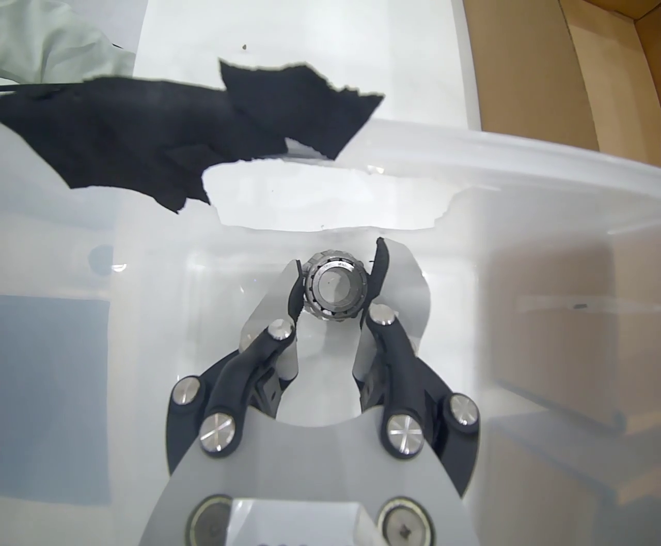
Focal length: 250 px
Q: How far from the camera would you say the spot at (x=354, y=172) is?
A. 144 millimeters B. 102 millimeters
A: A
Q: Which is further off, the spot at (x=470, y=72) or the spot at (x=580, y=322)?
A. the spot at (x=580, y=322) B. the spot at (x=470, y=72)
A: B
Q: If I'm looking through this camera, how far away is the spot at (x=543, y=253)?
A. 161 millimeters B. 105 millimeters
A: B
